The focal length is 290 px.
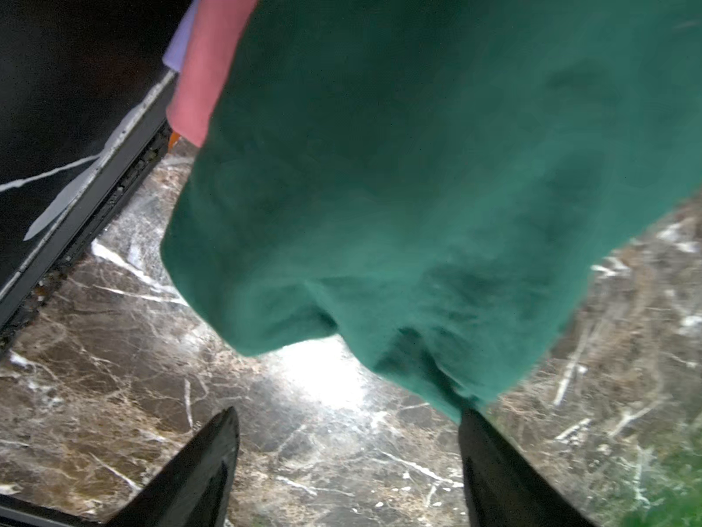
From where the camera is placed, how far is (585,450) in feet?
1.124

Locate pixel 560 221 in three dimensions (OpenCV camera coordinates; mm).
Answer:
(80, -15, 114)

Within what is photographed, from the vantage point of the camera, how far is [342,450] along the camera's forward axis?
0.258 m

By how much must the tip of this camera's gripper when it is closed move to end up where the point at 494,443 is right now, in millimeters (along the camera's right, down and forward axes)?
(39, -5, -19)

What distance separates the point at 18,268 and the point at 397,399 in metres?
0.253

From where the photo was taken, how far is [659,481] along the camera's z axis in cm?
41.6

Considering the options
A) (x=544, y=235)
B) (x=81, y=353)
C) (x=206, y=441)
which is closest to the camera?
(x=206, y=441)

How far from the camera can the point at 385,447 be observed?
267 millimetres

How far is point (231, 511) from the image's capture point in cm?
25.9

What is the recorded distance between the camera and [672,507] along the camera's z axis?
18.18 inches

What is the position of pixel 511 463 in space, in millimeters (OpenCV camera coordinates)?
(38, 44, 72)

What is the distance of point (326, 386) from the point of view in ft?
0.735

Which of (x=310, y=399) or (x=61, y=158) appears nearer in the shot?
(x=61, y=158)

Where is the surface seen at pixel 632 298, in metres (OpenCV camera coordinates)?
(0.238, 0.027, 0.257)

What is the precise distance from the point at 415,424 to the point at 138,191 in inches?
10.31

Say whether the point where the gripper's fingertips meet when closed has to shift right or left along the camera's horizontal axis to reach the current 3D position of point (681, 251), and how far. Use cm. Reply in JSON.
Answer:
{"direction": "right", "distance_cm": 27.1}

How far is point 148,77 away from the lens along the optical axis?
127mm

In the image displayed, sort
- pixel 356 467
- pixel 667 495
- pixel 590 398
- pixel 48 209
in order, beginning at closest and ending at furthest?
pixel 48 209, pixel 356 467, pixel 590 398, pixel 667 495

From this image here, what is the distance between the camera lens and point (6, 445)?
7.38 inches

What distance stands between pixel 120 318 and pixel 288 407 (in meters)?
0.126

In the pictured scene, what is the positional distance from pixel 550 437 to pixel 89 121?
44.0 centimetres

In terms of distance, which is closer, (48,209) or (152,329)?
(48,209)

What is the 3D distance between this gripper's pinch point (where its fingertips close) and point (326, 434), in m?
0.172

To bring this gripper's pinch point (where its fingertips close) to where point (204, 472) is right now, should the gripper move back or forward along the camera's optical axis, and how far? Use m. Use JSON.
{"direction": "back", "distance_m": 0.021}

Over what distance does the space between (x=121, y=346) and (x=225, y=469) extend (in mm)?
135

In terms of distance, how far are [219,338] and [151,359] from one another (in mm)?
43

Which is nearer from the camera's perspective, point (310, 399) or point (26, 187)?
point (26, 187)
